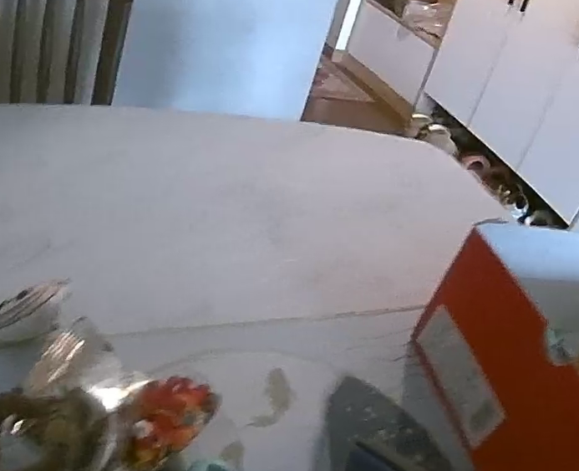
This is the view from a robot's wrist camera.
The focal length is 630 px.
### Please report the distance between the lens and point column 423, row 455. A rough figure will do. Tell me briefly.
Estimated at 38 cm.

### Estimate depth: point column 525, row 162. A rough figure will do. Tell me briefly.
The depth is 234 cm.

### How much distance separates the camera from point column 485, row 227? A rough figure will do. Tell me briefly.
41 cm or so.

